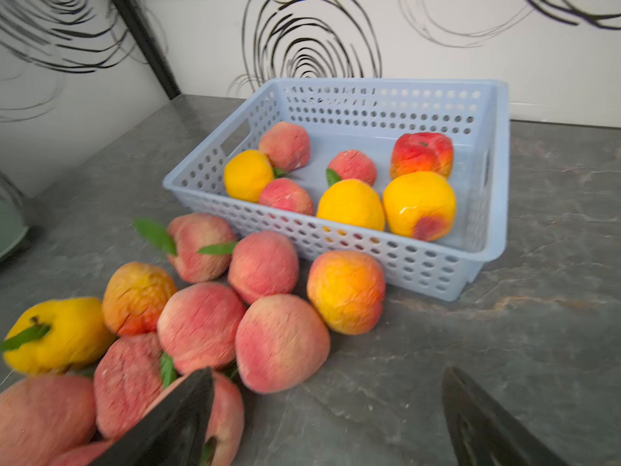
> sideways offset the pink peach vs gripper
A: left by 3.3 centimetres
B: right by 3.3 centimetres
A
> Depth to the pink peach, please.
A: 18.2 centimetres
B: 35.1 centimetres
A
